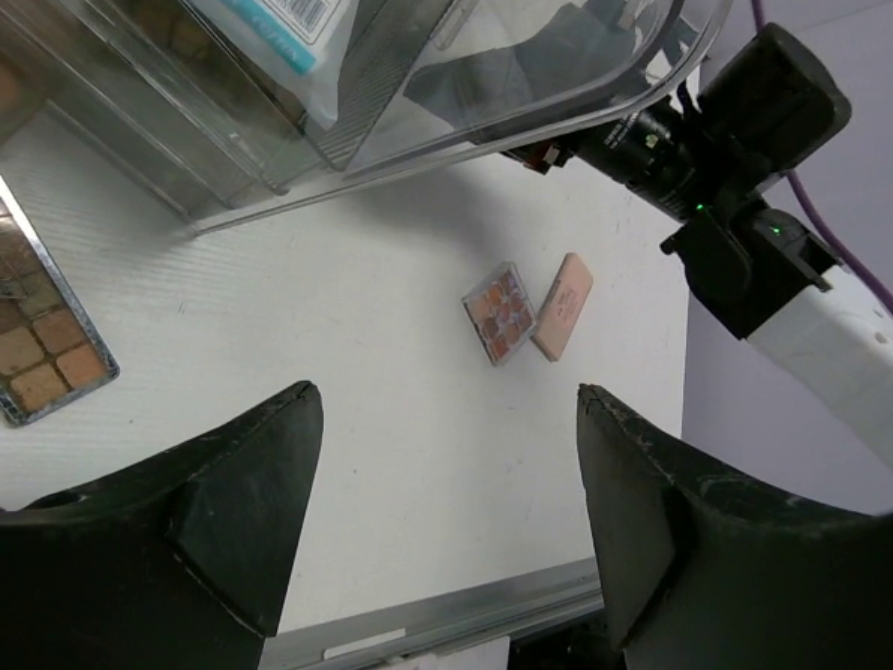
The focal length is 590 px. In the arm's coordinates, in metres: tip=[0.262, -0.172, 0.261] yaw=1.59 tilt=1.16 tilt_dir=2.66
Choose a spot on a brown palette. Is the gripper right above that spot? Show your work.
Brown palette: pixel (38, 340)
Spot straight below the gripper: (124, 378)
Gap right in the picture: about -0.041 m
Gap up in the picture: about 0.020 m
Picture right, in the arm's axes = (cos(yaw), sin(yaw)) = (cos(1.59), sin(1.59)) = (-0.019, 1.000)
Picture up, in the arm's axes = (-sin(yaw), cos(yaw)) = (-1.000, -0.019)
Move = gap right * picture right + gap up * picture up = -0.041 * (-0.019, 1.000) + 0.020 * (-1.000, -0.019) = (-0.019, -0.041) m
Target = tip + move = (0.262, -0.172) + (-0.019, -0.041) = (0.243, -0.213) m
Distance to move = sqrt((-0.019)^2 + (-0.041)^2) = 0.045 m
Lined up (within 0.02 m)? 0.045 >= 0.02, so no
